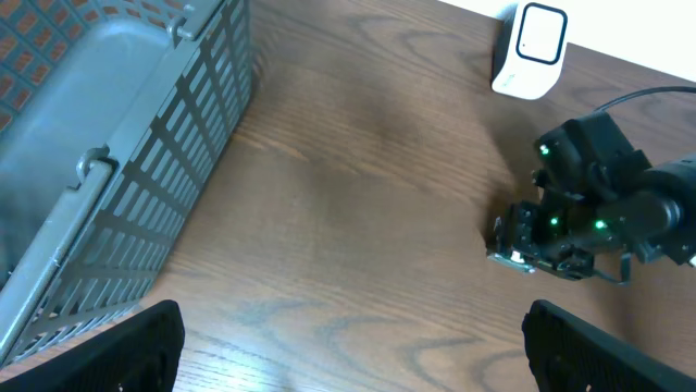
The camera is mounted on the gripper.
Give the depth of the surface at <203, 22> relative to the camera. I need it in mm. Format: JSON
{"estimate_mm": 266}

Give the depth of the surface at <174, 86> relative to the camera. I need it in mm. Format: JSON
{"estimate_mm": 258}

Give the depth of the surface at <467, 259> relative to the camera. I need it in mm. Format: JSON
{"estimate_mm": 503}

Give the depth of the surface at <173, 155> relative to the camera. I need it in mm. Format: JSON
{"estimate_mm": 314}

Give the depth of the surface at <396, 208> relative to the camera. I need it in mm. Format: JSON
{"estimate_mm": 508}

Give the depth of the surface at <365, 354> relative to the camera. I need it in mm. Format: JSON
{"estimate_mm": 452}

